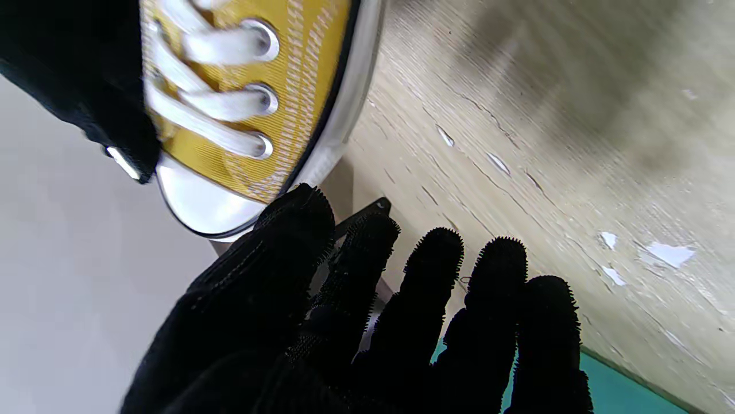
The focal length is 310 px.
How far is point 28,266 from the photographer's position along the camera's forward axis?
0.492m

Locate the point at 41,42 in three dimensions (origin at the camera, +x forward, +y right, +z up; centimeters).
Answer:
(12.3, -12.8, 7.1)

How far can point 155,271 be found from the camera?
1.711ft

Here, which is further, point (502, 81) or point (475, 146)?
point (475, 146)

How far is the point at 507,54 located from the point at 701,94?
75 millimetres

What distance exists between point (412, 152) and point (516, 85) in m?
0.115

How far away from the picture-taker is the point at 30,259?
49.6 centimetres

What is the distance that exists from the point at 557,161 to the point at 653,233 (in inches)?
2.02

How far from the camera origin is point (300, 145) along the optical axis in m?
0.116

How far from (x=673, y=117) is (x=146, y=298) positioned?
2.033ft

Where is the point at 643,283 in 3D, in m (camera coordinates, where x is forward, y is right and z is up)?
(0.154, 0.142, -0.031)

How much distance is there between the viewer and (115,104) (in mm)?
127

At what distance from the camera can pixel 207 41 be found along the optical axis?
9.8cm

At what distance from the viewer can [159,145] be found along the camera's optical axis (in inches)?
5.24

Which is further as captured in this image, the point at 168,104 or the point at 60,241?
the point at 60,241

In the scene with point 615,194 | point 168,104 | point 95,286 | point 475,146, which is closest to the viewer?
point 168,104

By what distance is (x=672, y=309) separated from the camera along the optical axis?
0.149m

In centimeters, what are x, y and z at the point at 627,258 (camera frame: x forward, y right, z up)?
(15.5, 13.4, -1.9)

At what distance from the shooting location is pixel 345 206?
0.499 metres

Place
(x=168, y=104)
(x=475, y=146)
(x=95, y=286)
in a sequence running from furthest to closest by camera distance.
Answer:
(x=95, y=286)
(x=475, y=146)
(x=168, y=104)

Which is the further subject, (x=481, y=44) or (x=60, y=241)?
(x=60, y=241)

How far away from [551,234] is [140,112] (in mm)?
221

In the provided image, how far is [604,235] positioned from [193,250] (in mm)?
575
